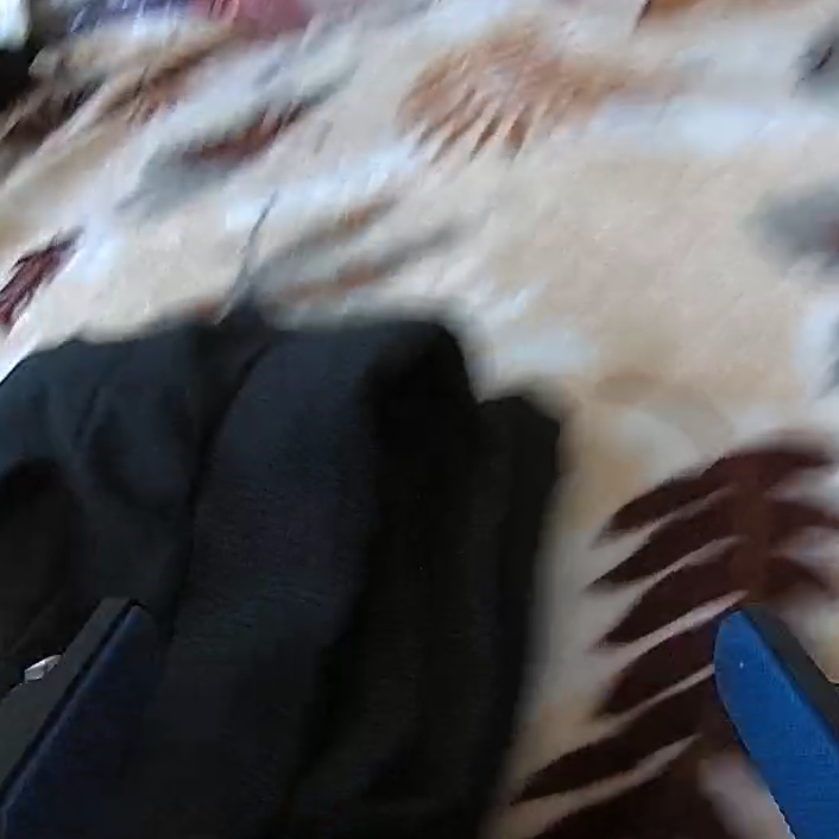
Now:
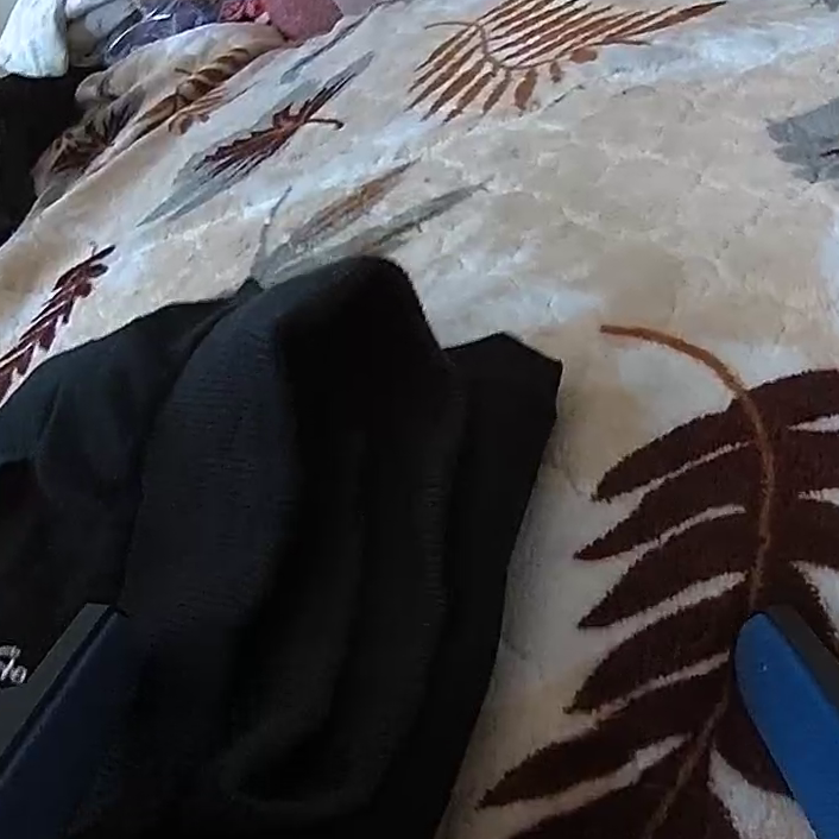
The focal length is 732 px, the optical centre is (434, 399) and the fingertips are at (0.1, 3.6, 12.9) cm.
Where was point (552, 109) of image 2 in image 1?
[547, 156]
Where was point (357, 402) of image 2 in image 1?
[418, 441]
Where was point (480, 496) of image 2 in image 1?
[510, 530]
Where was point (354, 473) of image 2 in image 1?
[415, 506]
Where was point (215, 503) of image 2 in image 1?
[292, 528]
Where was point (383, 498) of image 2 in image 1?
[437, 530]
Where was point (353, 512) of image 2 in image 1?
[415, 542]
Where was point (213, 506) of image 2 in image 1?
[290, 531]
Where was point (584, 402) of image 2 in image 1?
[585, 449]
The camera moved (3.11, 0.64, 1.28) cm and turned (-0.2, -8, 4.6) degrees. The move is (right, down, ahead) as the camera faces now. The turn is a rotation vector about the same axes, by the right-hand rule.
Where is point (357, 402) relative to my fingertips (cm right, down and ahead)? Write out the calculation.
In image 1: (418, 441)
Lens distortion: small
Without the rotation = (418, 441) rotated by (0.2, 8, -4.6) degrees = (524, 436)
Parallax in x = 524 - 357 = 167 px
Pixels from centre = 524 - 434 = 90 px
Depth = (focal length * move right - pixels from centre * move ahead) / parallax = (732 * 3.11 - 90 * 1.28) / 167 = (2276.52 - 115.2) / 167 = 2161.32 / 167 = 12.9 cm
Right of the camera = (x - centre x) * depth / focal length = (357 - 434) * 12.9 / 732 = -1.4 cm
Down from the camera = (y - centre y) * depth / focal length = (402 - 399) * 12.9 / 732 = 0.1 cm
Offset = (right, down, depth) - fingertips = (-1.4, 0.1, 12.9) - (0.1, 3.6, 12.9) = (-1.5, -3.5, 0.0) cm
Between the fingers? no
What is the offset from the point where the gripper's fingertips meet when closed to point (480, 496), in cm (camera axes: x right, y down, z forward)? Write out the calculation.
In image 1: (510, 530)
Lens distortion: small
Without the rotation = (510, 530) rotated by (0.2, 8, -4.6) degrees = (626, 520)
Parallax in x = 626 - 480 = 146 px
Pixels from centre = 626 - 434 = 192 px
Depth = (focal length * move right - pixels from centre * move ahead) / parallax = (732 * 3.11 - 192 * 1.28) / 146 = (2276.52 - 245.76) / 146 = 2030.76 / 146 = 13.9 cm
Right of the camera = (x - centre x) * depth / focal length = (480 - 434) * 13.9 / 732 = 0.9 cm
Down from the camera = (y - centre y) * depth / focal length = (496 - 399) * 13.9 / 732 = 1.8 cm
Offset = (right, down, depth) - fingertips = (0.9, 1.8, 13.9) - (0.1, 3.6, 12.9) = (0.8, -1.8, 1.0) cm
Between the fingers? maybe
